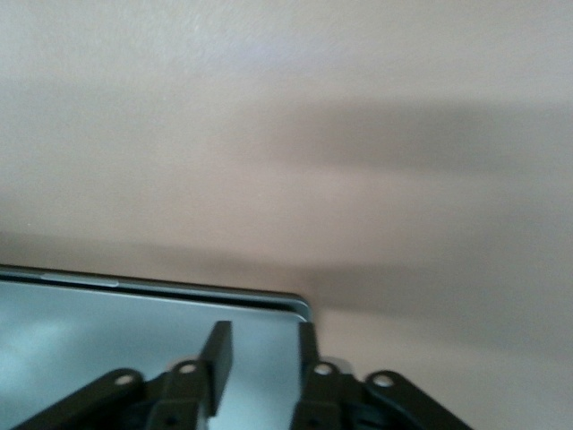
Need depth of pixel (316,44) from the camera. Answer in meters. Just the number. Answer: 0.169
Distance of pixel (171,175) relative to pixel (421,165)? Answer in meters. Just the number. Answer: 0.140
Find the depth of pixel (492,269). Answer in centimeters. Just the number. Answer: 20.2
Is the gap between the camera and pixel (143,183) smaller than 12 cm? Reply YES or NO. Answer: NO
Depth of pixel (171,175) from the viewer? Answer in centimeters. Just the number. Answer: 20.2
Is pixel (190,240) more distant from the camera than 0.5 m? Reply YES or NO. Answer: NO
